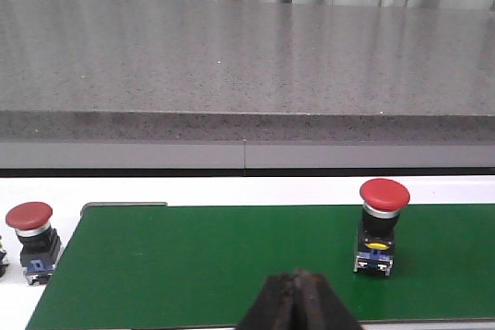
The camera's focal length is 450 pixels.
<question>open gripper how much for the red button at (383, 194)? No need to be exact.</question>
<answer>4 cm</answer>
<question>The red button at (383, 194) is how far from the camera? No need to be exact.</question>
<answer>34 cm</answer>
